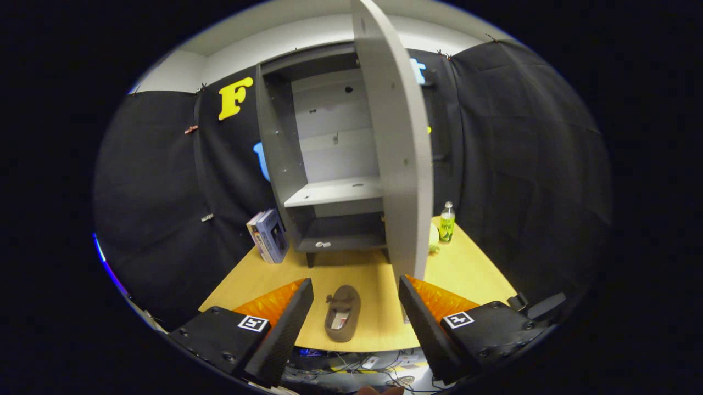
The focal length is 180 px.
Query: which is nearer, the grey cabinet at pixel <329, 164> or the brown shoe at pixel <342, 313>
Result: That's the brown shoe.
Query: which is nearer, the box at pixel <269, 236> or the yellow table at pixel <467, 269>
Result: That's the yellow table.
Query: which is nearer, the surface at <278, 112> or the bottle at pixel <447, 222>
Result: That's the surface at <278, 112>.
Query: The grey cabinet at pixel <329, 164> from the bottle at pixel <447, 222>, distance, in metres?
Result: About 0.589 m, straight-line.
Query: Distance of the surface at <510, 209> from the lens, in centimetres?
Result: About 70.1 cm from the camera.
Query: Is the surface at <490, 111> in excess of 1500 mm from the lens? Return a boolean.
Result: False
